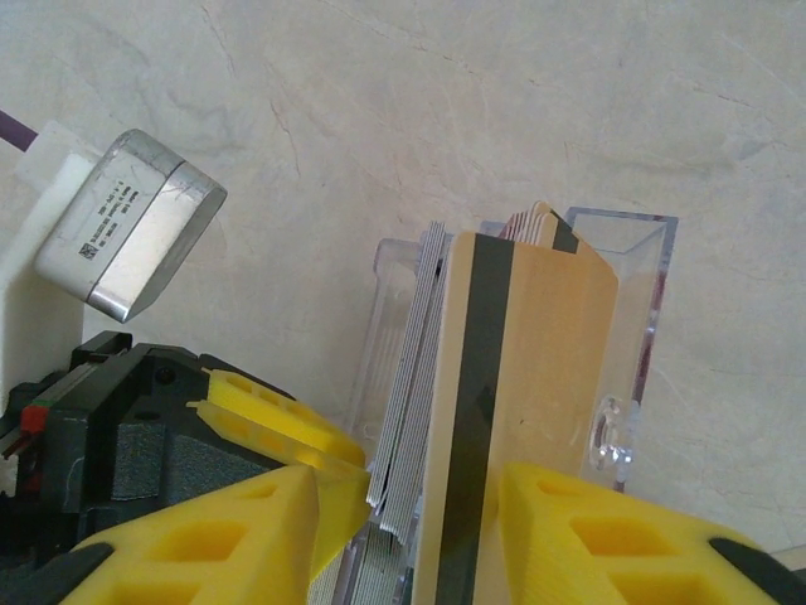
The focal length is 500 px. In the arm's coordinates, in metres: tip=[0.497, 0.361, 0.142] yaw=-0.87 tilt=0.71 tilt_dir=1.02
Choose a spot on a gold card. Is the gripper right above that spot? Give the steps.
Gold card: at (523, 417)
Going straight down, the gripper lands at: (404, 490)
Error right in the image ≈ 0.022 m
Error up in the image ≈ 0.013 m
Image right, in the arm's axes = (cos(yaw), sin(yaw)) = (cos(-0.87), sin(-0.87)) = (0.645, -0.764)
Image up, in the arm's axes = (-sin(yaw), cos(yaw)) = (0.764, 0.645)
Move = error right × image right + error up × image up = 0.022 × (0.645, -0.764) + 0.013 × (0.764, 0.645) = (0.024, -0.008) m
Goal = tip + move = (0.497, 0.361) + (0.024, -0.008) = (0.521, 0.353) m
Distance to move = √(0.024² + (-0.008)²) = 0.025 m
Lined up (within 0.02 m)? 0.025 ≥ 0.02, so no
